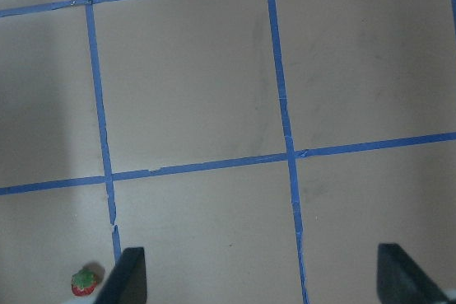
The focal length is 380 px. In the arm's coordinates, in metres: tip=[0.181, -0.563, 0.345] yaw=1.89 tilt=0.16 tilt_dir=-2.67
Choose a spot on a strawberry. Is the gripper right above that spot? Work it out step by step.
Strawberry: pixel (85, 281)
Going straight down, the gripper lands at: (249, 175)
Error right in the image ≈ -0.211 m
Error up in the image ≈ -0.128 m
Image right, in the arm's axes = (cos(yaw), sin(yaw)) = (cos(1.89), sin(1.89)) = (-0.314, 0.949)
Image up, in the arm's axes = (-sin(yaw), cos(yaw)) = (-0.949, -0.314)
Move = error right · image right + error up · image up = -0.211 · (-0.314, 0.949) + (-0.128) · (-0.949, -0.314) = (0.188, -0.160) m
Target = tip + move = (0.181, -0.563) + (0.188, -0.160) = (0.369, -0.723) m
Length of the move = √(0.188² + (-0.160)²) = 0.247 m
Lined up (within 0.02 m)? 0.247 ≥ 0.02, so no
